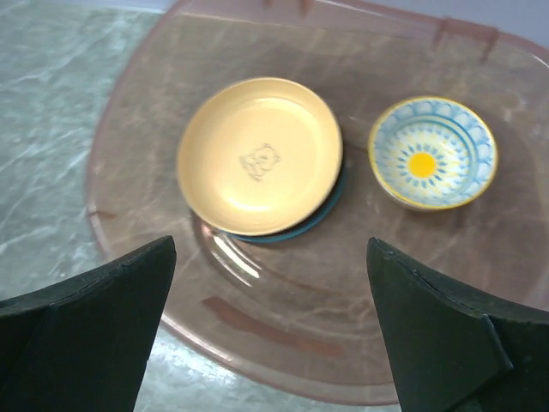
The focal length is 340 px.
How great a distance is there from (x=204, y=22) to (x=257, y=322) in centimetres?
46.9

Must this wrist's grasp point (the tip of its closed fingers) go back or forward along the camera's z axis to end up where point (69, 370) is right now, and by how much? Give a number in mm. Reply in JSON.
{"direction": "back", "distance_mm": 72}

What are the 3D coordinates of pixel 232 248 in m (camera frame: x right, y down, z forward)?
(-0.064, 0.057, 0.438)

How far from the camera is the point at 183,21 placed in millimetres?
555

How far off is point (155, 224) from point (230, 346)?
0.632ft

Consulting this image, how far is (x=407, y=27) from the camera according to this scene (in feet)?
1.53

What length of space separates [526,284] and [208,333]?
0.37 meters

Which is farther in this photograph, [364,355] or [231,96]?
[231,96]

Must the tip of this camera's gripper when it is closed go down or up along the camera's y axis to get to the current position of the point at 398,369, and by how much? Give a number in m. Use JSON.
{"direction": "down", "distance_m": 0.036}

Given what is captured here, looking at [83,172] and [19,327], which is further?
[83,172]

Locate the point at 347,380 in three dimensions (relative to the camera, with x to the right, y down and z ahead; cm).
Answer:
(7.4, 19.7, 37.3)

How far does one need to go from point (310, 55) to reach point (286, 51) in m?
0.04

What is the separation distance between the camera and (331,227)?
420mm

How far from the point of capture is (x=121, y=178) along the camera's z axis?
1.634 ft

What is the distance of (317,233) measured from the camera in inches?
16.60

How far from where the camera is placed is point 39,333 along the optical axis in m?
0.07

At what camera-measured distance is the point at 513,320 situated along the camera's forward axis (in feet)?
0.20

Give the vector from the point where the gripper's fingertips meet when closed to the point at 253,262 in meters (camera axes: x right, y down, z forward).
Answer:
(-0.030, 0.055, 0.279)

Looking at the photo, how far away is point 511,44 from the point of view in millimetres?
437

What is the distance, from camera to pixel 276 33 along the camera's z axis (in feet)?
1.69

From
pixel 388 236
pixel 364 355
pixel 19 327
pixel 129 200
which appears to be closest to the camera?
pixel 19 327

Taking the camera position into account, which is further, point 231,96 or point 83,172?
point 83,172

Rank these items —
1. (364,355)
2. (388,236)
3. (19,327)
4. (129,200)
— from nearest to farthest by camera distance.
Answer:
1. (19,327)
2. (364,355)
3. (388,236)
4. (129,200)

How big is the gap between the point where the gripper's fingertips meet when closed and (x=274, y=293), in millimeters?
279

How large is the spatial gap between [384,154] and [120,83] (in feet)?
1.43

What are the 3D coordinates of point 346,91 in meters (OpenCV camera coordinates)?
(0.091, -0.156, 0.465)

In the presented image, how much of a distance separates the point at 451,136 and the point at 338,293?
0.718ft
